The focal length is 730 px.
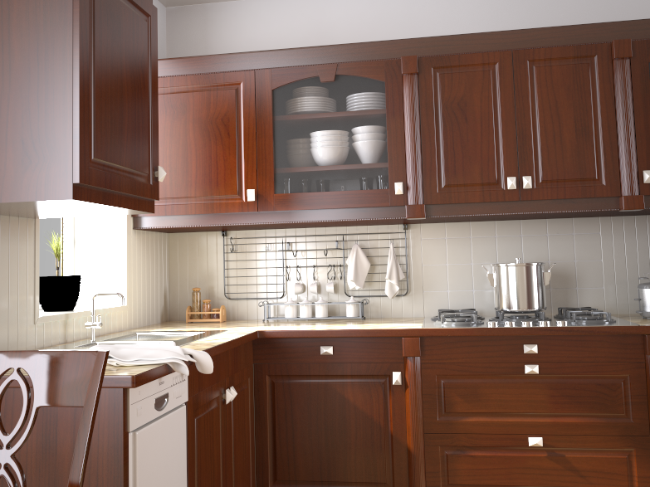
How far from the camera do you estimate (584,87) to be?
9.79ft

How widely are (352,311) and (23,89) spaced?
1.93 m

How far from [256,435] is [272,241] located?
39.2 inches

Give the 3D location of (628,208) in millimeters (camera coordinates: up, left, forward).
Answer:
(138, -1188, 2904)

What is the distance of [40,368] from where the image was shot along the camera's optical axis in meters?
1.22

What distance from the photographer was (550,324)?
114 inches

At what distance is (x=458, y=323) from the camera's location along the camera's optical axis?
2.99m

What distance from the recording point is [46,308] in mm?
2824

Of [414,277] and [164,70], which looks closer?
[164,70]

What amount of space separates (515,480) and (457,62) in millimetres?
1684

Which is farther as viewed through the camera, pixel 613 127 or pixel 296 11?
pixel 296 11

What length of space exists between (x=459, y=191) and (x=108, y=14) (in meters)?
1.61

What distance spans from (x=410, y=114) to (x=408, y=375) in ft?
3.50

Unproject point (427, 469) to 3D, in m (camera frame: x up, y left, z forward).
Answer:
(-0.88, -0.40, 2.93)

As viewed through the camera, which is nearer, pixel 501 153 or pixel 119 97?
pixel 119 97

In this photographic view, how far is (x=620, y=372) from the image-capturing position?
2.82 m

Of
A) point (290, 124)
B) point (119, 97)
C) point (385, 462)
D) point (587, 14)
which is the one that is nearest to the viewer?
point (119, 97)

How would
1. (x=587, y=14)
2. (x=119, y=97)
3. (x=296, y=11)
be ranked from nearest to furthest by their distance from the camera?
(x=119, y=97)
(x=587, y=14)
(x=296, y=11)

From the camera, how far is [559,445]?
9.36ft

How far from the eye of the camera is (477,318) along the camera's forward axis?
127 inches

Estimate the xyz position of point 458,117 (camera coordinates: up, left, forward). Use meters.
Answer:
(0.53, -0.56, 3.06)

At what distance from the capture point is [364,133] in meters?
3.12

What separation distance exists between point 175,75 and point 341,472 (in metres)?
1.86
